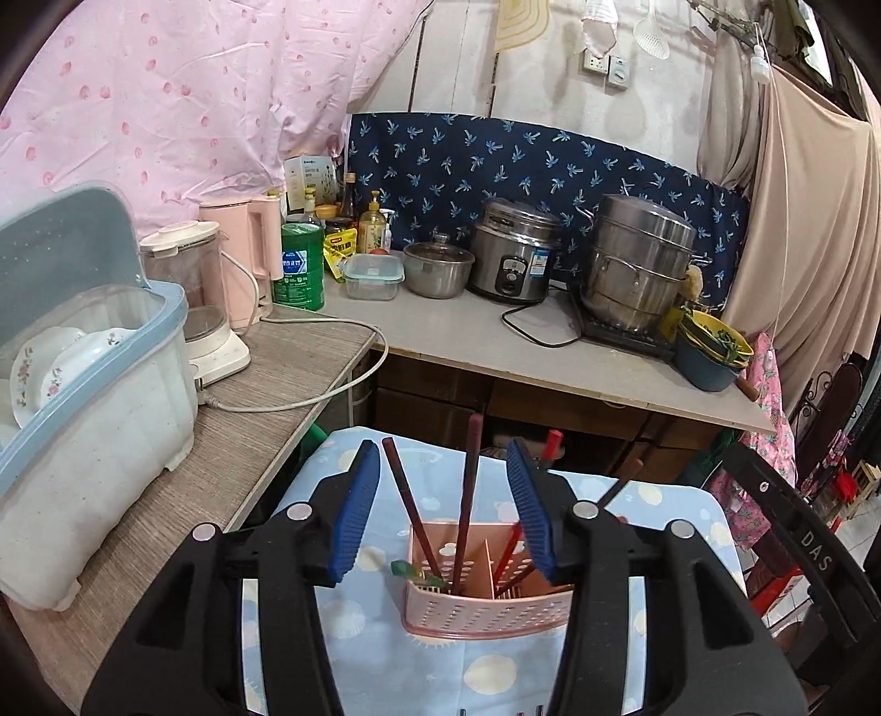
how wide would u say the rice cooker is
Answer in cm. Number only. 22.4
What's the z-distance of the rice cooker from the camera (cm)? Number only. 80.5
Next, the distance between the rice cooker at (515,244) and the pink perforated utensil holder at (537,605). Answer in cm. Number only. 77.7
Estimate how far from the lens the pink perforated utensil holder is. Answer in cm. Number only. 19.6
